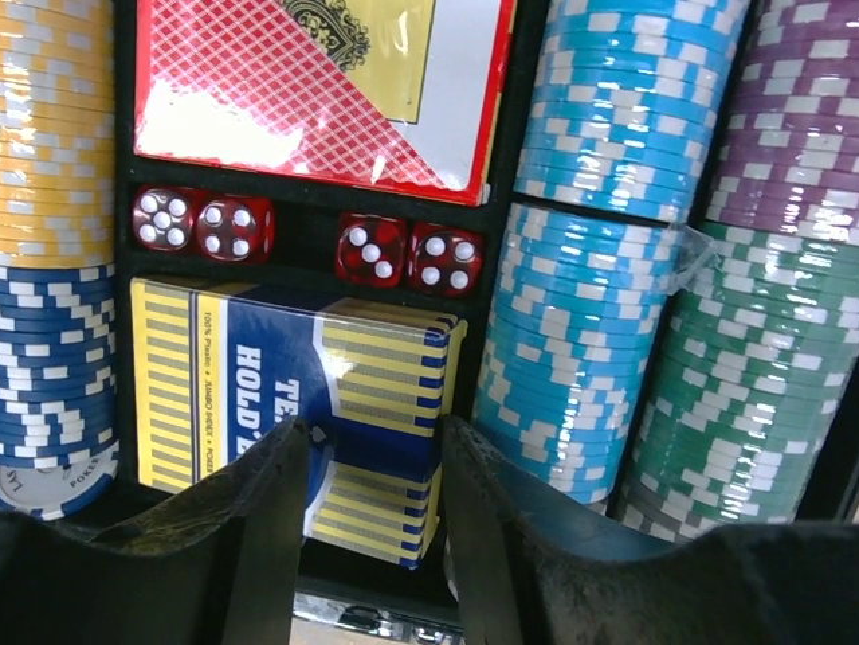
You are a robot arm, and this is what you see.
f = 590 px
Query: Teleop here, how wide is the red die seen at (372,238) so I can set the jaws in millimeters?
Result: 17 mm or so.
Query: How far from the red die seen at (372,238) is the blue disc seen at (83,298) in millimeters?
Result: approx 79 mm
